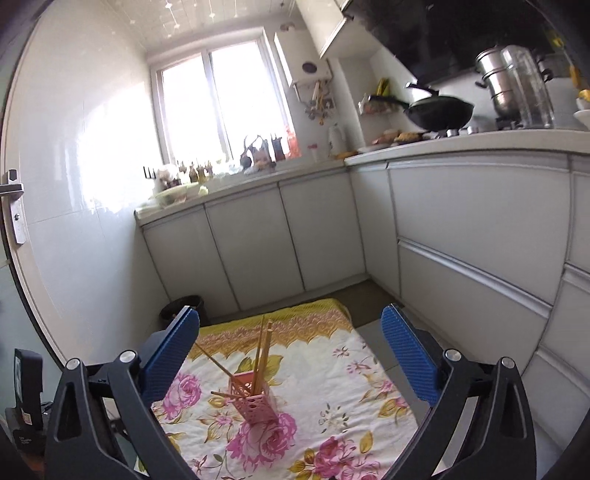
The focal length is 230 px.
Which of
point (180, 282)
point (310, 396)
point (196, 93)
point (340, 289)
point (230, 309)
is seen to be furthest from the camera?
point (196, 93)

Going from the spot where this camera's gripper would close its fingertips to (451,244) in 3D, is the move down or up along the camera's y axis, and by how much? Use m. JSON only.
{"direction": "up", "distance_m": 0.034}

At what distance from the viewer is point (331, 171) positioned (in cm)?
118.1

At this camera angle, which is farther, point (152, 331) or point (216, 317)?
point (216, 317)

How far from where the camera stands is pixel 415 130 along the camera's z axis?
1177mm

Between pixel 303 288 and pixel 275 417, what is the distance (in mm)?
968

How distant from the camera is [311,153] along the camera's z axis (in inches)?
64.69

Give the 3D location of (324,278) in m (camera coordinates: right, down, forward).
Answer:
(0.198, 0.204, 1.337)

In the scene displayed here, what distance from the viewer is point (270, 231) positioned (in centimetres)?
120.5

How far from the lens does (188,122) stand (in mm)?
1551

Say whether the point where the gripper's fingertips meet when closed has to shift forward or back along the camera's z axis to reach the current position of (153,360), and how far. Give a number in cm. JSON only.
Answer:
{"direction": "back", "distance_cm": 6.4}

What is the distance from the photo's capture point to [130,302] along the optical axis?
798 mm

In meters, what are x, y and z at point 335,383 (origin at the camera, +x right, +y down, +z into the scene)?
(0.099, 0.311, 0.435)

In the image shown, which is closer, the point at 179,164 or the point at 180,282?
the point at 180,282

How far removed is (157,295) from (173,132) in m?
1.331

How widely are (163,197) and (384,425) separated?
1491 millimetres

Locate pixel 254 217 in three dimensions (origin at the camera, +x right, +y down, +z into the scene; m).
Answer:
(-0.190, -0.139, 1.172)

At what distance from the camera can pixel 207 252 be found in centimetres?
117.1

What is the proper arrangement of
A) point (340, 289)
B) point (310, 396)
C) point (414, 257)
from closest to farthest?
point (310, 396) < point (414, 257) < point (340, 289)

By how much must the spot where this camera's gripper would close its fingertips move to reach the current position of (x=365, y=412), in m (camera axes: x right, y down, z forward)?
(0.144, 0.291, 0.205)

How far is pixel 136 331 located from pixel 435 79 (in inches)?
74.19

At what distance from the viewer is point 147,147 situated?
1.312 m

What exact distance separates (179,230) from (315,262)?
78.1 centimetres

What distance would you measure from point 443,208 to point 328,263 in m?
0.803

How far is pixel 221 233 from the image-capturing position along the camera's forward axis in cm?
116.0

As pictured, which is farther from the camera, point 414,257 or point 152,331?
point 152,331

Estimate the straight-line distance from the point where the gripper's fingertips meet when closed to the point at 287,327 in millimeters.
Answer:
596
